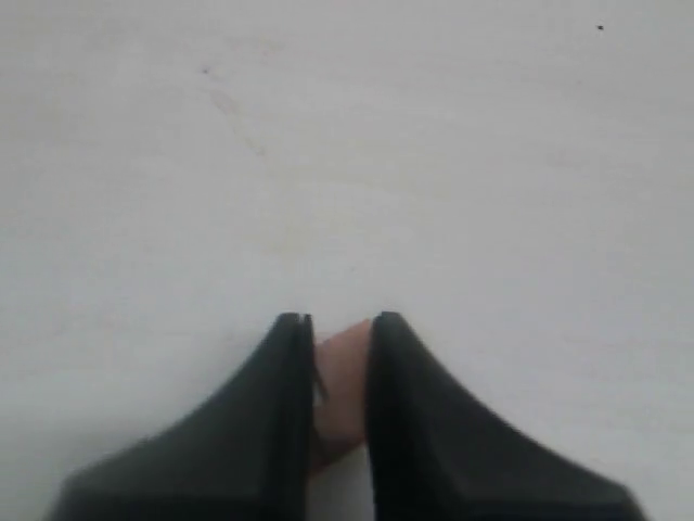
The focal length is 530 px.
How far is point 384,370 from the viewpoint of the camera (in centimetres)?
9.4

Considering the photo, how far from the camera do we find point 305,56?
0.564 feet

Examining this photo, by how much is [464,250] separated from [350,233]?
0.031 m

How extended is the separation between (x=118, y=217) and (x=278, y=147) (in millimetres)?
47

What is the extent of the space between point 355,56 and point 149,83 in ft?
0.212

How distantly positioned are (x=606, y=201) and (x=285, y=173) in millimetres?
93

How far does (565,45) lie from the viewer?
0.602 ft

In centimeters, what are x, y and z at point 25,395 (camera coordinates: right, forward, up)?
(-7.1, 12.0, -3.5)

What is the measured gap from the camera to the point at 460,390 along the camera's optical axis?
8.5 cm

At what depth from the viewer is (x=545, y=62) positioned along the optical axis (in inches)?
7.06

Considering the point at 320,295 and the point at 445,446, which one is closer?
the point at 445,446

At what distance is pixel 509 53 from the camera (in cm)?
18.0

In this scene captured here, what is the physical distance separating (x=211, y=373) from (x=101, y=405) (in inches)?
0.96

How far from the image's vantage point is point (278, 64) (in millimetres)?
169

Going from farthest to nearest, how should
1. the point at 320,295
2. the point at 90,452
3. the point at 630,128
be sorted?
the point at 630,128, the point at 320,295, the point at 90,452

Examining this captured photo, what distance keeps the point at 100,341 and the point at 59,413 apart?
17mm

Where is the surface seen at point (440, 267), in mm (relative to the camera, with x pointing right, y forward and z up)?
(26, 142, -8)

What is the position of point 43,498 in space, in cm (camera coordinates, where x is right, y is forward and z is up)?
(-6.2, 11.1, -5.4)

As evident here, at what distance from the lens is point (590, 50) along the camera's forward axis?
7.22 inches

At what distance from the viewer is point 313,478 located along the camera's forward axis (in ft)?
0.380

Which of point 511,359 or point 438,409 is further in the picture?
point 511,359

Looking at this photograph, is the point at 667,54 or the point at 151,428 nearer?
the point at 151,428

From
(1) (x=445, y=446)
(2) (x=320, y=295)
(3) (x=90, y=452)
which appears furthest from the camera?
(2) (x=320, y=295)
